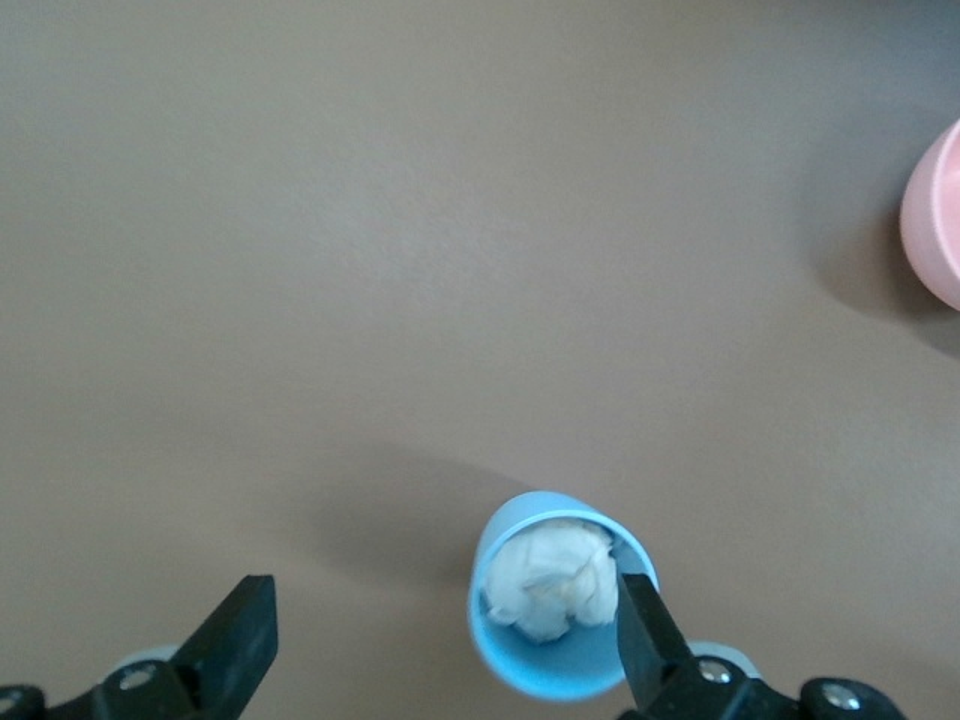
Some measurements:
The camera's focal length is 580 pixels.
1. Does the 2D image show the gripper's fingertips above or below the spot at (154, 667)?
above
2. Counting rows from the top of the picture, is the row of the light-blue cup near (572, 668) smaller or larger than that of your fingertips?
larger
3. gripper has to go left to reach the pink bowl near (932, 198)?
no
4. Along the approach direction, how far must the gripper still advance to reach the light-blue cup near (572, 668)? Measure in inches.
~3.7 in
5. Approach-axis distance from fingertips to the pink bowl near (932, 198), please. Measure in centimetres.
~15.3 cm
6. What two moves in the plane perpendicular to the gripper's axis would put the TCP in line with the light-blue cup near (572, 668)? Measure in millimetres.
50 mm right, 85 mm down
